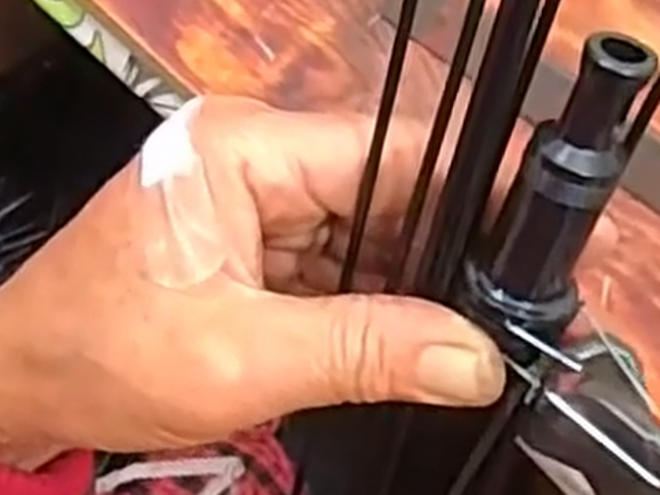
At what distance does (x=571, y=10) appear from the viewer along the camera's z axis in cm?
51.1

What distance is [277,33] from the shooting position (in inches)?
19.28

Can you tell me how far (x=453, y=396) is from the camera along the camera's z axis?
241 mm

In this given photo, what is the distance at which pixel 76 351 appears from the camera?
23.9 cm

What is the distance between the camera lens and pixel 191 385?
0.234 metres

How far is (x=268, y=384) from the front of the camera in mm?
236

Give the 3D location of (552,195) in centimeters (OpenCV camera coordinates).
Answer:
(4.3, -1.0, 22.0)

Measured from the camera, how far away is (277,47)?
487 millimetres

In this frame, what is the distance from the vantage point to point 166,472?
0.614 m

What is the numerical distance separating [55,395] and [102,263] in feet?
0.101

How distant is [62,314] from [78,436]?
29 mm

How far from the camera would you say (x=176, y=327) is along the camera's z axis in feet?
0.771

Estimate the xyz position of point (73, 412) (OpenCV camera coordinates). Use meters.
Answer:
(-0.057, 0.036, 0.245)

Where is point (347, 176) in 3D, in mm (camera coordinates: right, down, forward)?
(4, -16, 244)

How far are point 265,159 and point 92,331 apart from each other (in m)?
0.053
